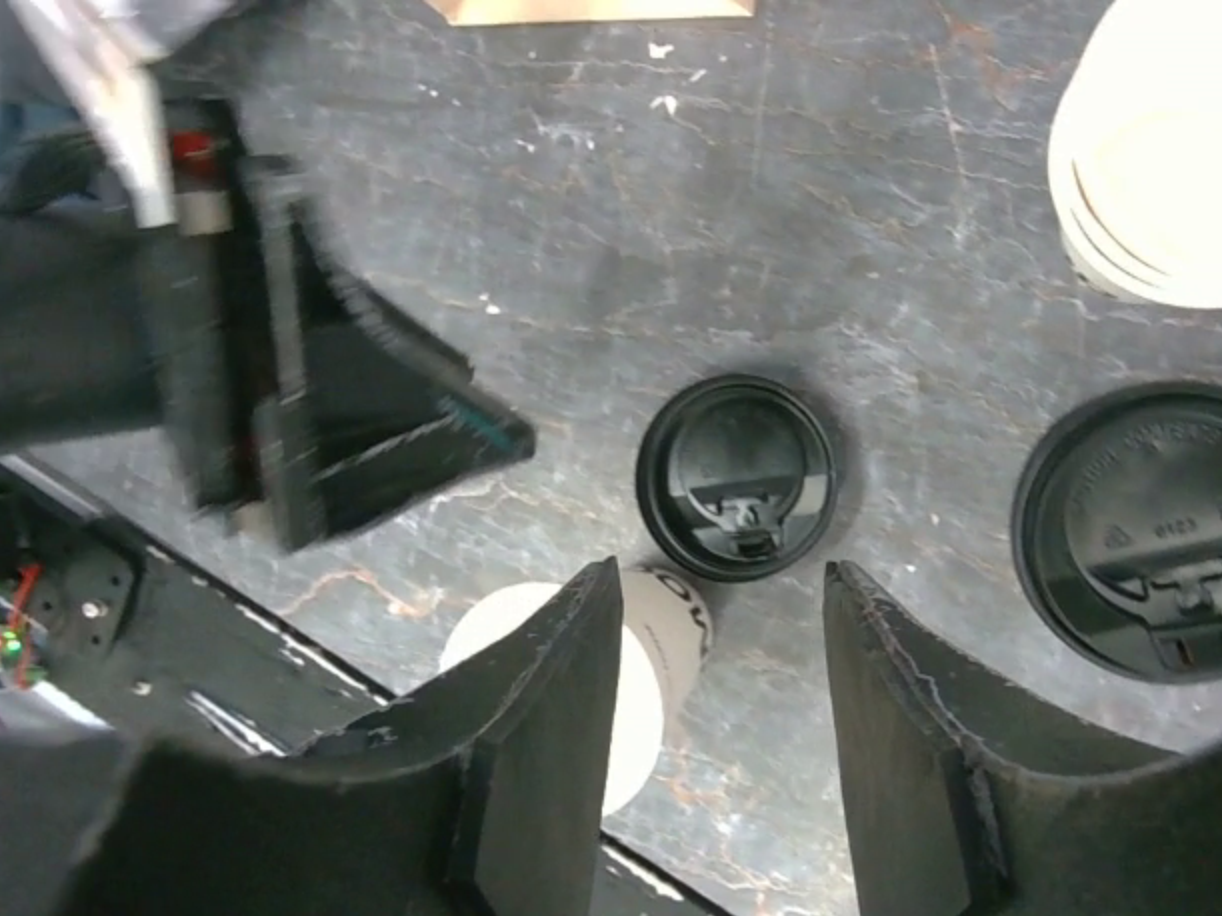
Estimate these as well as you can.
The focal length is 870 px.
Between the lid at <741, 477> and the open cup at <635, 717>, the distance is 13.4 centimeters.
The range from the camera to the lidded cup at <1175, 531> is 24.2 centimeters.
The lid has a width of 9.3 centimeters.
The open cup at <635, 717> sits 30.0 centimeters from the camera.
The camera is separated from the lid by 39.7 centimeters.
